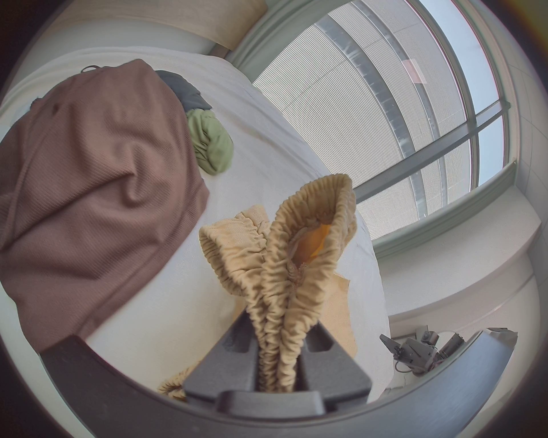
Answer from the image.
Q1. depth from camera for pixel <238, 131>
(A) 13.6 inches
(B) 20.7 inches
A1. A

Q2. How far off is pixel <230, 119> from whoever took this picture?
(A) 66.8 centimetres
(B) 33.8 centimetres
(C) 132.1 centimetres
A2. B

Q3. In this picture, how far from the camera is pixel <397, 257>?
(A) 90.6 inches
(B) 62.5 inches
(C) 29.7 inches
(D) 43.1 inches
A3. B

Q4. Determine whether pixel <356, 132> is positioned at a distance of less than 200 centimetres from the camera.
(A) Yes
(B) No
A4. A

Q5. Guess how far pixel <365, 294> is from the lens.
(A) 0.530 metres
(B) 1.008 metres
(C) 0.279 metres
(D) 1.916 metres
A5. A

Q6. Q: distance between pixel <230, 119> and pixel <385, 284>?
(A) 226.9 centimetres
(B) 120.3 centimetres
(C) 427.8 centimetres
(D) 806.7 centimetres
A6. A

